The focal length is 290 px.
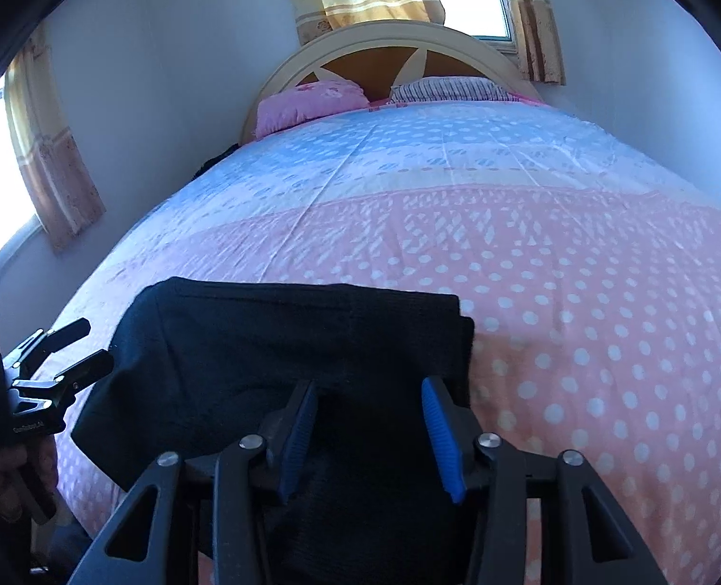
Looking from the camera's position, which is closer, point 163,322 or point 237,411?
point 237,411

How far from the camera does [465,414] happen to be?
0.08 m

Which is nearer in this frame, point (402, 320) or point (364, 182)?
point (402, 320)

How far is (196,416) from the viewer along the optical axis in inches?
5.33

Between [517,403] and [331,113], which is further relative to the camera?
[331,113]

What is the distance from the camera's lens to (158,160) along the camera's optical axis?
149.8cm

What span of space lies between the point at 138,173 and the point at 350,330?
2016 mm

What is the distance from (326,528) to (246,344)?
0.10 metres

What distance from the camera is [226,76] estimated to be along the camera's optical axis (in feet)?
4.64

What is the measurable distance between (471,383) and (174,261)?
43.5cm

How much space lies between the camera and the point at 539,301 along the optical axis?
15.9 cm

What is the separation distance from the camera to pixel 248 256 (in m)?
0.32

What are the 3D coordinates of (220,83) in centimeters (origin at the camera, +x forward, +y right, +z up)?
(145.2, -95.1, 143.9)

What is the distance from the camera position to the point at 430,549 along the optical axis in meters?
0.07

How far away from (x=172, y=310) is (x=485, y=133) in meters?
0.64

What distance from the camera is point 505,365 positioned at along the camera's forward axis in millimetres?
134

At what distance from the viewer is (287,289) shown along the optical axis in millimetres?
153

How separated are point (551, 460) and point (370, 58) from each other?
185.1cm

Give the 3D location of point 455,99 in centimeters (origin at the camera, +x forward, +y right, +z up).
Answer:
(111.6, 43.9, 91.9)

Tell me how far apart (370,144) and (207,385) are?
59.2 cm

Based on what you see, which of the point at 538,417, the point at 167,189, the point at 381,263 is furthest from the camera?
the point at 167,189

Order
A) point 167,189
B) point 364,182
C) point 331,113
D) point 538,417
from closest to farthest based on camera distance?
point 538,417 → point 364,182 → point 331,113 → point 167,189

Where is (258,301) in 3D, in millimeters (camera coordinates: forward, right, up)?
(156, -57, -5)
